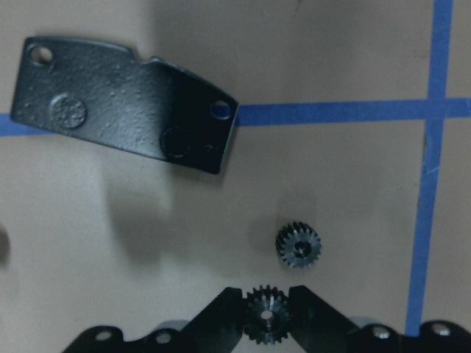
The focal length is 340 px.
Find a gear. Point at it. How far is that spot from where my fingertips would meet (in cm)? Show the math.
Where the fingertips would meet: at (263, 300), depth ~ 16.0 cm
Gear: at (298, 242), depth ~ 17.1 cm
Forward = object depth - fingertip depth = 17.1 - 16.0 = 1.1 cm
Right of the fingertips ~ 1.8 cm
Down from the fingertips ~ -2.5 cm
Distance = sqrt(forward**2 + right**2 + down**2) = sqrt(1.1**2 + 1.8**2 + (-2.5)**2) = 3.3 cm
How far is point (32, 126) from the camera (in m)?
0.14
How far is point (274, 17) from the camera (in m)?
0.15
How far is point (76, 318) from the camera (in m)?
0.17
